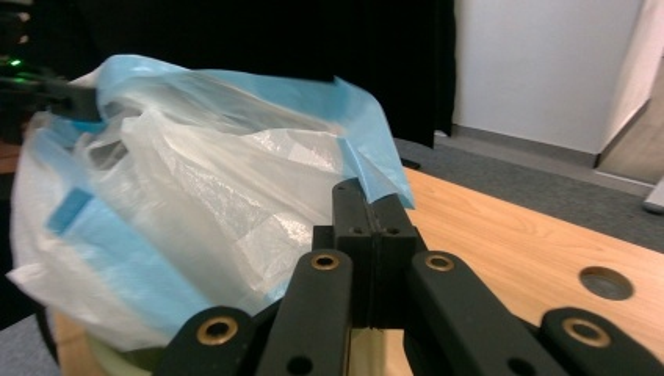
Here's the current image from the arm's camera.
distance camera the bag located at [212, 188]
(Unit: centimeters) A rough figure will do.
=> Roughly 18 centimeters.
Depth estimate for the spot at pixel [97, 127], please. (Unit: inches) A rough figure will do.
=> It's roughly 9 inches from the lens.
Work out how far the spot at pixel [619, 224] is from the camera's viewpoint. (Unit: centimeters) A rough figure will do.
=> I'd say 125 centimeters.
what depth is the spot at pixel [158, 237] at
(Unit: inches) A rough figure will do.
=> Close to 7 inches.
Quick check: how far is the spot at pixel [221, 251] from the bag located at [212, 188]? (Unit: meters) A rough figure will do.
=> About 0.03 meters.
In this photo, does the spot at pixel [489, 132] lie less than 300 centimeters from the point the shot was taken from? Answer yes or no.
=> Yes
